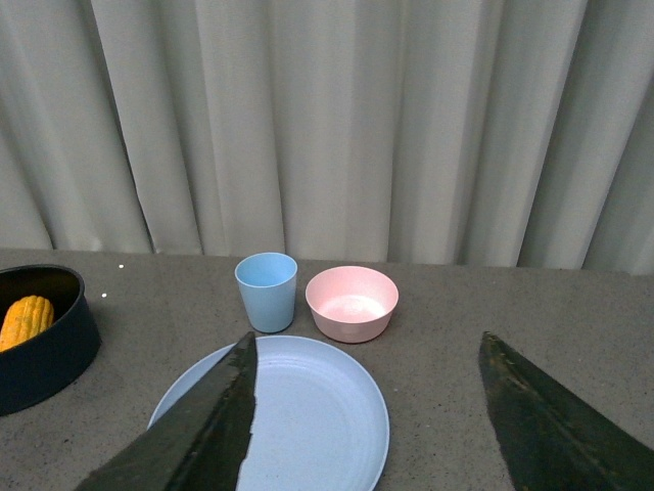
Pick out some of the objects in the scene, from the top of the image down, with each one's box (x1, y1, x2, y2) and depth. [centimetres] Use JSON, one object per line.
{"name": "gray curtain", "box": [0, 0, 654, 273], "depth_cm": 57.4}
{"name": "blue cup", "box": [235, 253, 297, 333], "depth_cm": 55.3}
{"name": "black pot", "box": [0, 265, 101, 415], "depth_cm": 41.9}
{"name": "pink bowl", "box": [306, 266, 399, 343], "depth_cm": 57.6}
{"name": "yellow corn", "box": [0, 296, 54, 352], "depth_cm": 48.7}
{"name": "light blue plate", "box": [148, 336, 389, 491], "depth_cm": 40.7}

